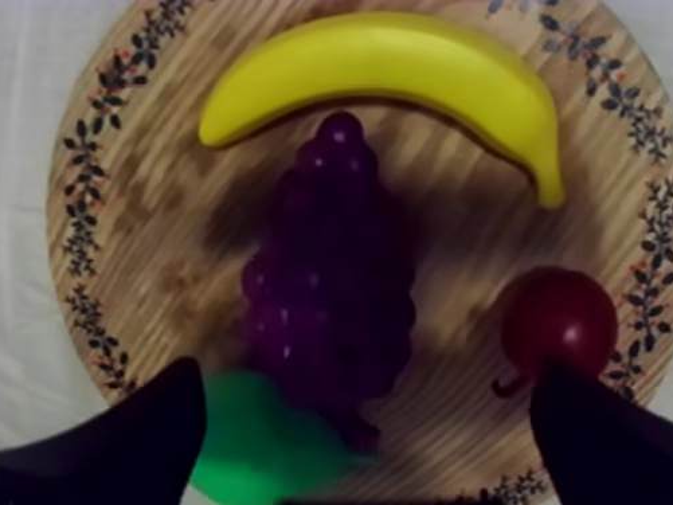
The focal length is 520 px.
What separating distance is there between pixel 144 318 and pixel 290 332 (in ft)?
0.356

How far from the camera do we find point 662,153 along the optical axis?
0.631 feet

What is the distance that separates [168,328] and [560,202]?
7.87 inches

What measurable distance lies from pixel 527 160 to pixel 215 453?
17.5 cm

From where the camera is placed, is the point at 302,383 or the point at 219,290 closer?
the point at 302,383

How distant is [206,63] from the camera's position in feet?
0.729

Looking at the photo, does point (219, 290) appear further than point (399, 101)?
Yes

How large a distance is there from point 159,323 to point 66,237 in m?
0.069

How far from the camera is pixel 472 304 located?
0.234 metres

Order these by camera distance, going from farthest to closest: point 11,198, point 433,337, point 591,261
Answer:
point 11,198
point 433,337
point 591,261

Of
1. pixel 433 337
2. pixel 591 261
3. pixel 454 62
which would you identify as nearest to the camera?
pixel 454 62

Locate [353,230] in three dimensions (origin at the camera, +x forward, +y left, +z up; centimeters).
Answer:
(19.0, -0.6, 0.8)

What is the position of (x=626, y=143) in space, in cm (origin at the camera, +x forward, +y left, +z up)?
(19.6, -12.5, 4.8)

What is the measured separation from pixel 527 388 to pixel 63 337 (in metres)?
0.262

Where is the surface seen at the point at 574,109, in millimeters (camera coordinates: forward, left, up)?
(198, -100, 61)

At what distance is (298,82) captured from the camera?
0.189 metres

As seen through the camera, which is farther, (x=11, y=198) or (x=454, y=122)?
(x=11, y=198)

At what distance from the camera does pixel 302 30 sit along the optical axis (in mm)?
184

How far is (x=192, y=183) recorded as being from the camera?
24.2cm

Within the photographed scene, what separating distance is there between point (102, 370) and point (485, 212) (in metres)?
0.219

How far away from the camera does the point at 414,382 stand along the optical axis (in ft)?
0.811

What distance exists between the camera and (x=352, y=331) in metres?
0.190

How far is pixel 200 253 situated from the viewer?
0.250 metres
